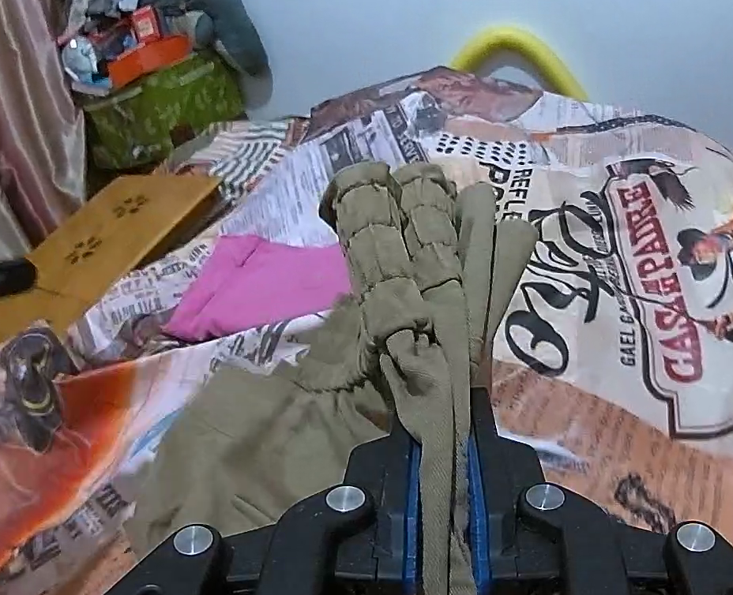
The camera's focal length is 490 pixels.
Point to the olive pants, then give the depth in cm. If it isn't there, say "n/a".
(442,267), 13.4 cm
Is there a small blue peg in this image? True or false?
false
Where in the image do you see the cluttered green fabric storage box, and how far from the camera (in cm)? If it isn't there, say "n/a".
(166,110), 141.0 cm
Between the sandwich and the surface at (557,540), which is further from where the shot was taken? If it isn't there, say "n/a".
n/a
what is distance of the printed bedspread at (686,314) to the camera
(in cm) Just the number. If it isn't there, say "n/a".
35.4
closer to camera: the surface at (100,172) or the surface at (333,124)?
surface at (333,124)
